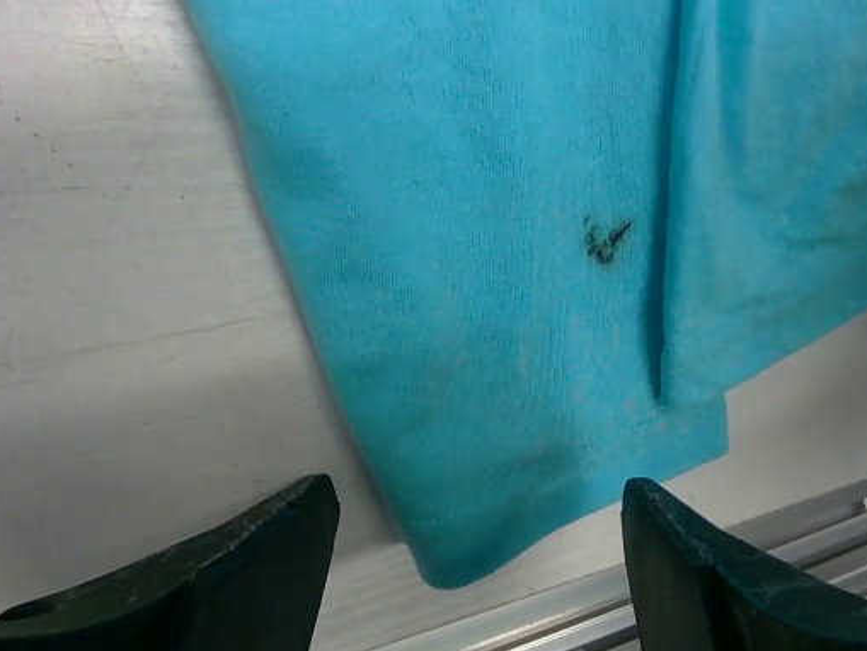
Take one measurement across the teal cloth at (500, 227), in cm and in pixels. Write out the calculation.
Real size ≈ 8.5 cm
Endpoints: (299, 301), (666, 167)
Size in pixels = √((666 − 299)² + (301 − 167)²) = 391 px
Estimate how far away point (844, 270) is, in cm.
18.0
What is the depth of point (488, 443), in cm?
15.4
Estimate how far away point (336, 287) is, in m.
0.128
